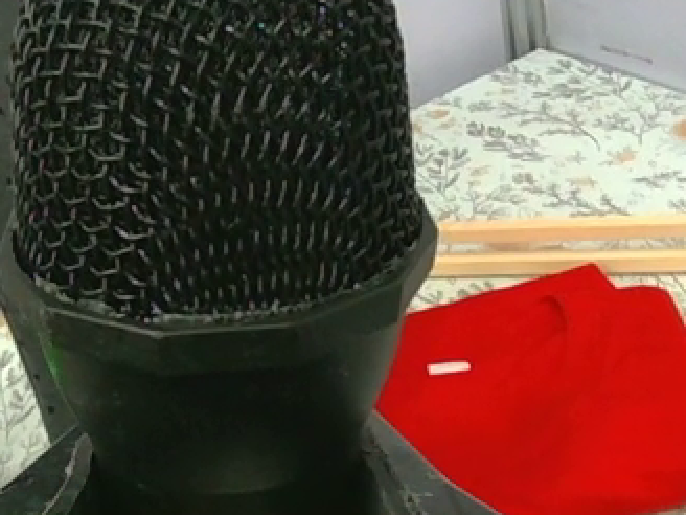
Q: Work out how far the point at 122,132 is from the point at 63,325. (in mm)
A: 20 millimetres
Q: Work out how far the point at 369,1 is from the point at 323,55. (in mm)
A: 9 millimetres
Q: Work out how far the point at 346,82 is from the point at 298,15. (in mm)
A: 8 millimetres
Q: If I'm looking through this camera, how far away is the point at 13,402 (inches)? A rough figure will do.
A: 26 inches
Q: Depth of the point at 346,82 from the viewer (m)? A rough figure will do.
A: 0.09 metres
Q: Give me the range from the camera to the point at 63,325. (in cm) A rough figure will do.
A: 9 centimetres
